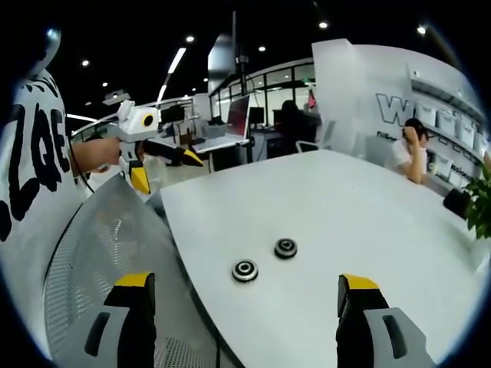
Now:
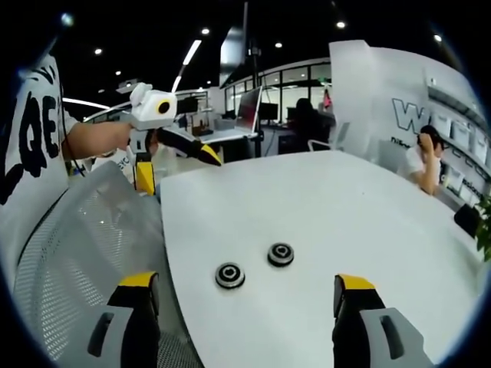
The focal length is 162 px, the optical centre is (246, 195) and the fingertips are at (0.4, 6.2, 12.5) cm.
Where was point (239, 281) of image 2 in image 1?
[254, 275]
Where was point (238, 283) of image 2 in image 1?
[253, 276]
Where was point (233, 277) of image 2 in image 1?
[248, 272]
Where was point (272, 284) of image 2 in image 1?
[281, 276]
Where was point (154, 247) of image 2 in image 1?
[167, 253]
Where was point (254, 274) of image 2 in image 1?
[264, 267]
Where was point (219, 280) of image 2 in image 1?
[236, 275]
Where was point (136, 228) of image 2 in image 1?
[150, 236]
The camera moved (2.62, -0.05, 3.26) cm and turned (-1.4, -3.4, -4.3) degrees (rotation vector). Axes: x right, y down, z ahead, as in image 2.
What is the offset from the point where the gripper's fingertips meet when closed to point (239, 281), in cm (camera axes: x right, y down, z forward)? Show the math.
Match in image 1: (254, 275)
Lens distortion: small
Corrected for the turn = (254, 275) rotated by (1.4, 3.4, 4.3) degrees = (258, 271)
Parallax in x = 258 - 239 = 19 px
Pixels from centre = 258 - 246 = 12 px
Depth = (focal length × move right - pixels from centre × move ahead) / parallax = (162 × 2.62 - 12 × 3.26) / 19 = (424.44 - 39.12) / 19 = 385.32 / 19 = 20.3 cm
Right of the camera ≈ -1.0 cm
Down from the camera ≈ 11.9 cm
Offset = (right, down, depth) - fingertips = (-1.0, 11.9, 20.3) - (0.4, 6.2, 12.5) = (-1.4, 5.7, 7.8) cm
Is that point where the fingertips would close? no
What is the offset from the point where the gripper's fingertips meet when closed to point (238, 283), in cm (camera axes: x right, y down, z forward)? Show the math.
Match in image 1: (253, 276)
Lens distortion: significant, but it mostly cancels in the depth
Corrected for the turn = (253, 276) rotated by (1.4, 3.4, 4.3) degrees = (257, 272)
Parallax in x = 257 - 238 = 19 px
Pixels from centre = 257 - 246 = 11 px
Depth = (focal length × move right - pixels from centre × move ahead) / parallax = (162 × 2.62 - 11 × 3.26) / 19 = (424.44 - 35.86) / 19 = 388.58 / 19 = 20.5 cm
Right of the camera ≈ -1.1 cm
Down from the camera ≈ 12.4 cm
Offset = (right, down, depth) - fingertips = (-1.1, 12.4, 20.5) - (0.4, 6.2, 12.5) = (-1.5, 6.2, 8.0) cm
Is that point where the fingertips would close? no
